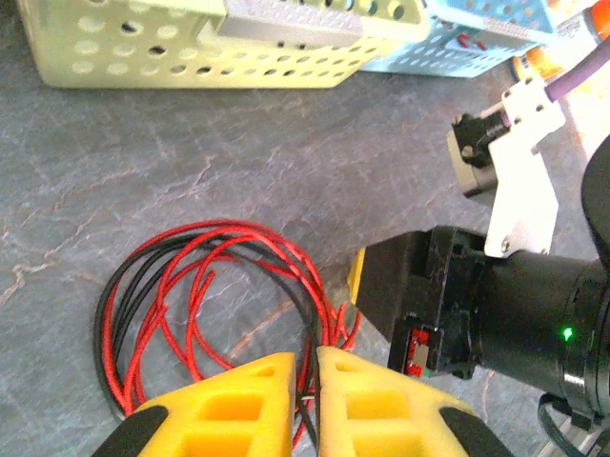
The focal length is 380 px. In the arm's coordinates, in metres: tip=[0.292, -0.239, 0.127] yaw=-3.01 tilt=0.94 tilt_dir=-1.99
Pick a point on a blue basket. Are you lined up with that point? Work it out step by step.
Blue basket: at (475, 33)
Spot straight below the gripper: (175, 358)
Error right in the picture ≈ 0.167 m
Error up in the picture ≈ 0.220 m
Picture right, in the arm's axes = (cos(yaw), sin(yaw)) = (cos(-3.01), sin(-3.01)) = (-0.991, -0.131)
Picture up, in the arm's axes = (-sin(yaw), cos(yaw)) = (0.131, -0.991)
Move = error right · picture right + error up · picture up = 0.167 · (-0.991, -0.131) + 0.220 · (0.131, -0.991) = (-0.137, -0.240) m
Target = tip + move = (0.292, -0.239) + (-0.137, -0.240) = (0.155, -0.479) m
Distance to move = √((-0.137)² + (-0.240)²) = 0.276 m
Lined up (within 0.02 m)? 0.276 ≥ 0.02, so no
